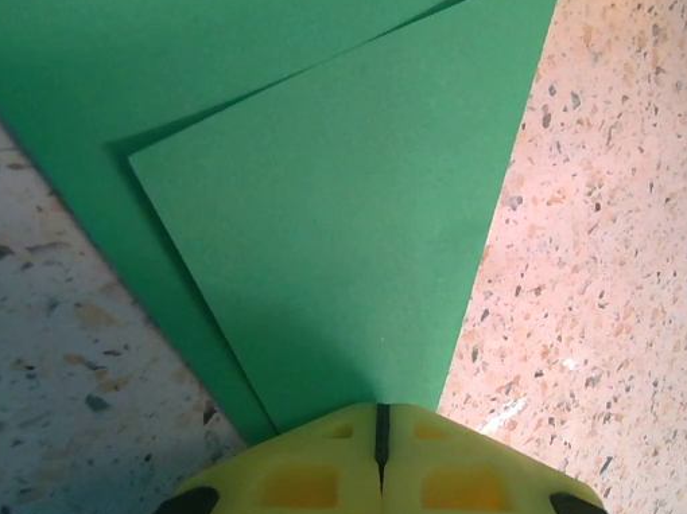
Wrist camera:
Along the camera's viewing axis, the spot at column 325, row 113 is 0.079 m out.
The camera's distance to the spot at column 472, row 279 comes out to 0.100 m.
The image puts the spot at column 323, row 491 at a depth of 0.072 m.
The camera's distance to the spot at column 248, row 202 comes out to 0.075 m.
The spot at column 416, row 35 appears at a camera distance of 0.084 m.
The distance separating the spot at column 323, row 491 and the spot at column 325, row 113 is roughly 0.054 m.
